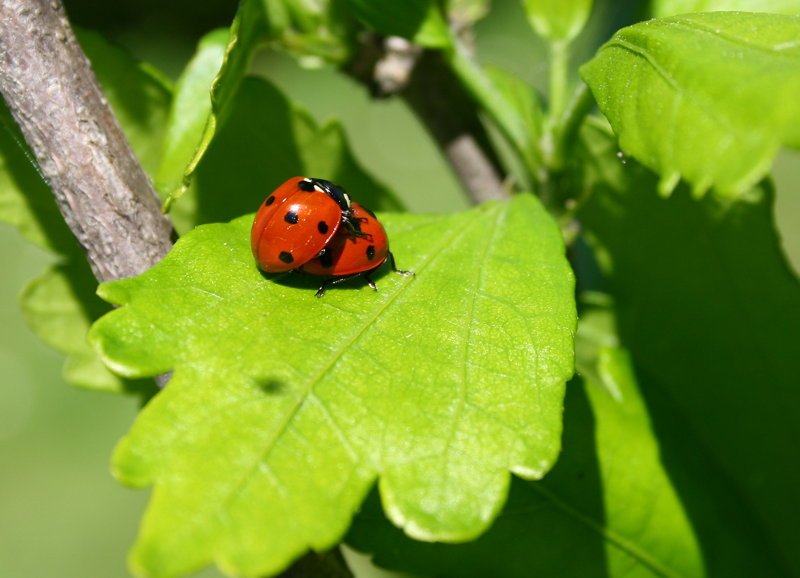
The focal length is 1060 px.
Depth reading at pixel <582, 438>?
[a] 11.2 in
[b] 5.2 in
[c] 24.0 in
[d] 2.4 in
d
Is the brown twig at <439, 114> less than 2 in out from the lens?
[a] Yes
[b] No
b
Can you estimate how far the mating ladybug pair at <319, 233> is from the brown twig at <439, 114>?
0.7 in.
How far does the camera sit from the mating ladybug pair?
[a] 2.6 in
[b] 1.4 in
a
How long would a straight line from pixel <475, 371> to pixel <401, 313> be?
0.2 in.
